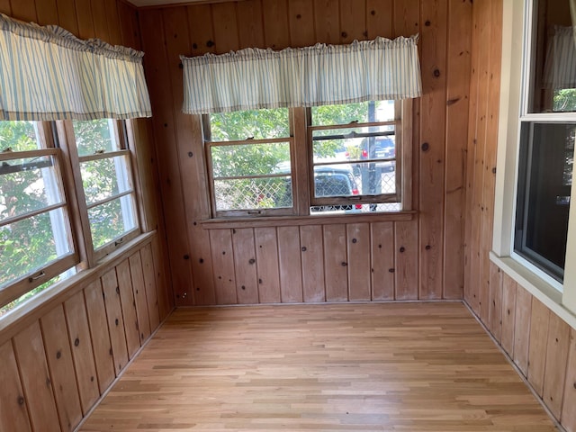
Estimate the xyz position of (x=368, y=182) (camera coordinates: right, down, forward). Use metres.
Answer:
(0.62, -0.26, 3.09)

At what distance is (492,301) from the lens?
2.65 meters

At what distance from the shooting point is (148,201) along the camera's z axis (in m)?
3.01

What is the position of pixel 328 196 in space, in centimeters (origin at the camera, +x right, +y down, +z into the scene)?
(31, -15, 314)

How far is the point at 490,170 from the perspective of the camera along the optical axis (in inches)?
102

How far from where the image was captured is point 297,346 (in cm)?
273

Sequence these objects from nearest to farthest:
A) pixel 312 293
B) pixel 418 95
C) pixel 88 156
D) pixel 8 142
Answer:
pixel 8 142 → pixel 88 156 → pixel 418 95 → pixel 312 293

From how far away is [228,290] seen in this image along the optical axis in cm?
337

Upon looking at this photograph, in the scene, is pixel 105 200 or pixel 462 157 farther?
pixel 462 157

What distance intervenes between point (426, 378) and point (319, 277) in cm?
119

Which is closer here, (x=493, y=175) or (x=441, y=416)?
(x=441, y=416)

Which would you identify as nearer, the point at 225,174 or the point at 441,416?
the point at 441,416

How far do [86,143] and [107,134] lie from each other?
26 centimetres

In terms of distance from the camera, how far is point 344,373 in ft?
7.86

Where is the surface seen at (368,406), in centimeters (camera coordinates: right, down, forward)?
(42, 100, 211)

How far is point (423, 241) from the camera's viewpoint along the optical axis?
10.4 feet

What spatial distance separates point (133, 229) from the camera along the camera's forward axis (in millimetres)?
2859

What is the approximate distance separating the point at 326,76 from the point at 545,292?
1.87m

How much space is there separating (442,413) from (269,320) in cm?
142

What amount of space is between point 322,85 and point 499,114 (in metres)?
1.15

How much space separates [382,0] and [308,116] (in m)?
0.92

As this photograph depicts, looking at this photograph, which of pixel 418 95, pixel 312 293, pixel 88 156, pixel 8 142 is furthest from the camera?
pixel 312 293

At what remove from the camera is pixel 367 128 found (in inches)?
118
